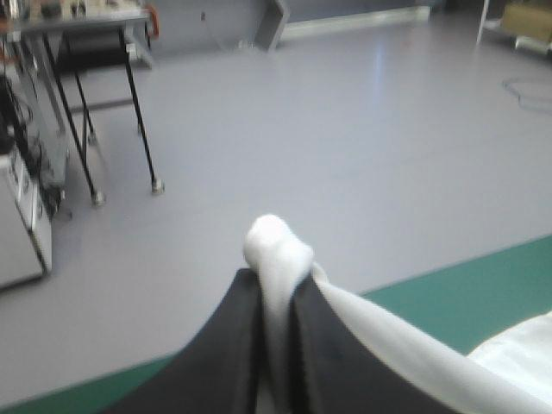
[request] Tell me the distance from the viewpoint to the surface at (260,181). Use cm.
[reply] 249.3 centimeters.
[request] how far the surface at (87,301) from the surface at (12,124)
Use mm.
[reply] 960 millimeters.
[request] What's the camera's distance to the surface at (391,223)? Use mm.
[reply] 2055 millimeters.
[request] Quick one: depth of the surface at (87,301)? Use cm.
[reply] 182.3 centimeters.
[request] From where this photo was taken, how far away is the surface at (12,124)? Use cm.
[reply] 209.2 centimeters.
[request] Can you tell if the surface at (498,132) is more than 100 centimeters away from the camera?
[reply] Yes.
